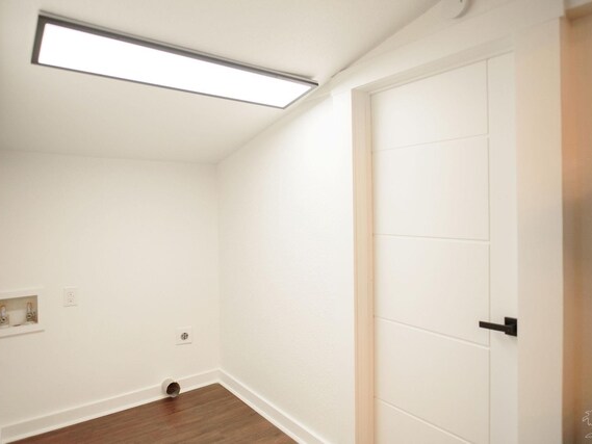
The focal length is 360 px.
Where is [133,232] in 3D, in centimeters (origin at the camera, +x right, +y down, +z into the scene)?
(-135, 9, 303)

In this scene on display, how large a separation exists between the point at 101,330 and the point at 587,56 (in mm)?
3363

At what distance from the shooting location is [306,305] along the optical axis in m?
2.39

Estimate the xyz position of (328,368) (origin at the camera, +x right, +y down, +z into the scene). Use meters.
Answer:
(0.20, 0.91, 2.20)

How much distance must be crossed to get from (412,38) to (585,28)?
0.67 metres

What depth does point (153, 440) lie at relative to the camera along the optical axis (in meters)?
2.46

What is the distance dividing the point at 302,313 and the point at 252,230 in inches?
33.4

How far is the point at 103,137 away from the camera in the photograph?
99.8 inches

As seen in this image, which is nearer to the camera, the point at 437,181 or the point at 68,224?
the point at 437,181

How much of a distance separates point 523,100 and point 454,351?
110 centimetres

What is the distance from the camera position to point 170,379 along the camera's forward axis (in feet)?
10.1

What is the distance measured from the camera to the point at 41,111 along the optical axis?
211cm

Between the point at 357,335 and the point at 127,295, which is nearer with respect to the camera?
the point at 357,335

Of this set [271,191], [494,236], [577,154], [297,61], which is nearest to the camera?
[577,154]

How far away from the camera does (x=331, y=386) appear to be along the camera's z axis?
218 centimetres

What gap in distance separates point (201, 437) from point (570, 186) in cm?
259

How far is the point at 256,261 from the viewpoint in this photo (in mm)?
2884

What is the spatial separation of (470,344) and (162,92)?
6.74ft

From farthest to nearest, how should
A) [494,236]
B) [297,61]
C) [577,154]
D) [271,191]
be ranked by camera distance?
1. [271,191]
2. [297,61]
3. [494,236]
4. [577,154]

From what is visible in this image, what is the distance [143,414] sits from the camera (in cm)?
282

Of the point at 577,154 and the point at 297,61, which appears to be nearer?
the point at 577,154

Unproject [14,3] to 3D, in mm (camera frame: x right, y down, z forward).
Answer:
(-1026, -797, 1342)

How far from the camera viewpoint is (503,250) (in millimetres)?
1432
